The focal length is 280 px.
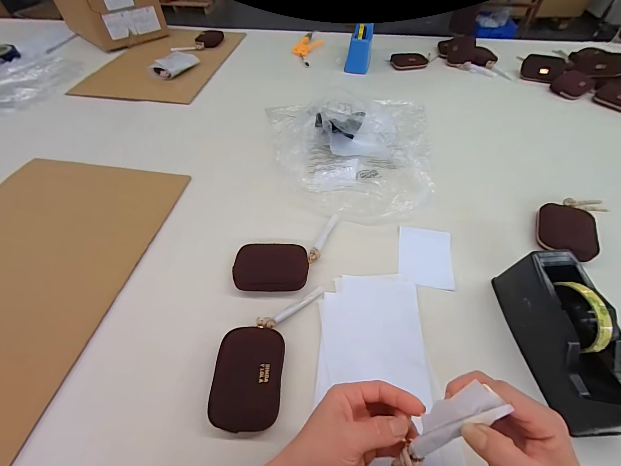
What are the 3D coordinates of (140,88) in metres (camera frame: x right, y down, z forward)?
(-0.496, -0.421, 0.818)

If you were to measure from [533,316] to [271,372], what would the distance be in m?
0.346

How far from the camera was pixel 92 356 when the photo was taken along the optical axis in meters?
0.382

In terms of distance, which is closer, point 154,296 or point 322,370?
point 322,370

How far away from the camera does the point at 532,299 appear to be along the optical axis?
1.207 feet

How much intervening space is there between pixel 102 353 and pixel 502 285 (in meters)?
0.582

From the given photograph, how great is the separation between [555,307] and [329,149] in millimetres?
479

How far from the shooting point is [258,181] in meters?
0.582

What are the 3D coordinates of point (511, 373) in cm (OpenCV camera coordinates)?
(26.5, 18.4, 36.9)

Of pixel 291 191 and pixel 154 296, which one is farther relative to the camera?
pixel 291 191

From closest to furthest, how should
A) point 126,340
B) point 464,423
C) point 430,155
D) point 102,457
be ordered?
point 464,423
point 102,457
point 126,340
point 430,155

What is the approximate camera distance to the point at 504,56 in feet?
3.019

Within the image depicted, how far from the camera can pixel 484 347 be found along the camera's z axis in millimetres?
391

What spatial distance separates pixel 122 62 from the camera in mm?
849

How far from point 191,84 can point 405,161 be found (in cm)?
68.9

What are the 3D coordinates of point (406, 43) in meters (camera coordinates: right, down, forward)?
(0.349, -0.687, 1.021)

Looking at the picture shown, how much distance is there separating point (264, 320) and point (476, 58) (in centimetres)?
98.7

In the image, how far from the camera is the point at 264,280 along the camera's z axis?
0.435 m

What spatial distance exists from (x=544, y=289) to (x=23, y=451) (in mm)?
650

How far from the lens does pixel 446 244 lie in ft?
1.603

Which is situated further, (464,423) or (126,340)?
(126,340)

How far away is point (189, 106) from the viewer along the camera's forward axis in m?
0.751

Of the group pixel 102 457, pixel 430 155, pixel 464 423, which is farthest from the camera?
pixel 430 155
